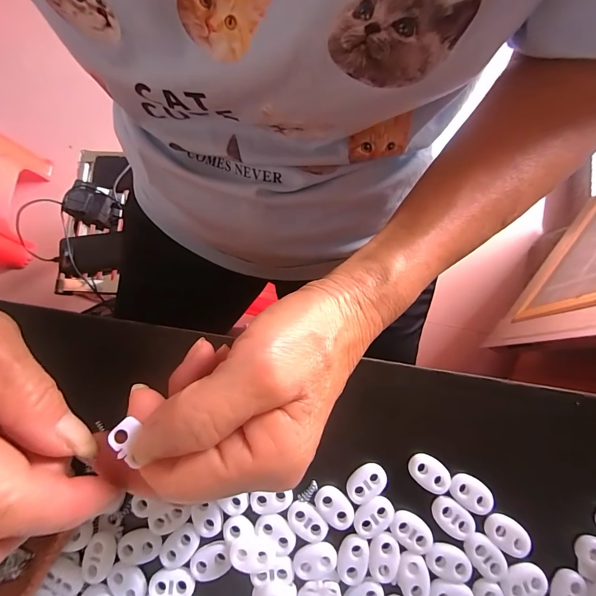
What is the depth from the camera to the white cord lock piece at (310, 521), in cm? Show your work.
Edge pixels: (292, 503), (322, 540)
Real span parallel to the image plane ≈ 2.5 cm
Apparent span = √((322 - 292)² + (540 - 503)²) = 48 px
Focal length ≈ 330 px
Distance from the camera = focal length · real span / apparent span = 330 · 2.5 / 48 = 17.2 cm
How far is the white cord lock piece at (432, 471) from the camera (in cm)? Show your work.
Edge pixels: (409, 459), (449, 488)
Real span parallel to the image plane ≈ 2.6 cm
Apparent span = √((449 - 409)² + (488 - 459)²) = 49 px
Distance from the camera = focal length · real span / apparent span = 330 · 2.6 / 49 = 17.5 cm
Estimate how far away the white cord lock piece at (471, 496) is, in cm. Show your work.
Edge pixels: (451, 479), (492, 509)
Real span parallel to the image plane ≈ 2.7 cm
Apparent span = √((492 - 451)² + (509 - 479)²) = 51 px
Distance from the camera = focal length · real span / apparent span = 330 · 2.7 / 51 = 17.5 cm
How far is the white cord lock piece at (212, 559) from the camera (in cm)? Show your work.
Edge pixels: (210, 543), (210, 581)
Real span parallel to the image plane ≈ 2.0 cm
Apparent span = 581 - 543 = 38 px
Distance from the camera = focal length · real span / apparent span = 330 · 2.0 / 38 = 17.4 cm
